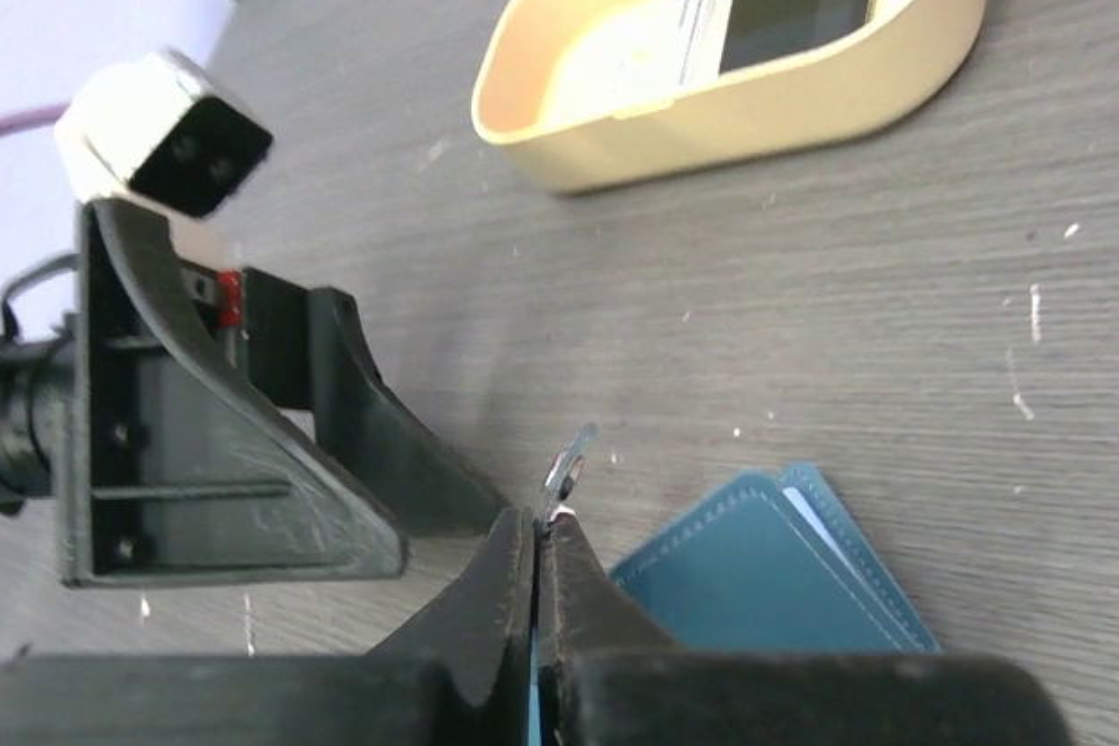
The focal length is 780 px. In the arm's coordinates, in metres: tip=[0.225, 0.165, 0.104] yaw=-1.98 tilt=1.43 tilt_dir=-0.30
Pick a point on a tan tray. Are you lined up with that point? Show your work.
Tan tray: pixel (826, 94)
Going straight down, the gripper lands at: (710, 619)
Error right in the picture ≈ 0.062 m
Error up in the picture ≈ 0.149 m
Picture right, in the arm's axes = (cos(yaw), sin(yaw)) = (cos(-1.98), sin(-1.98)) = (-0.398, -0.917)
Picture up, in the arm's axes = (-sin(yaw), cos(yaw)) = (0.917, -0.398)
Move = error right * picture right + error up * picture up = 0.062 * (-0.398, -0.917) + 0.149 * (0.917, -0.398) = (0.112, -0.116) m
Target = tip + move = (0.225, 0.165) + (0.112, -0.116) = (0.337, 0.049) m
Distance to move = sqrt(0.112^2 + (-0.116)^2) = 0.161 m
Lined up (within 0.02 m)? 0.161 >= 0.02, so no
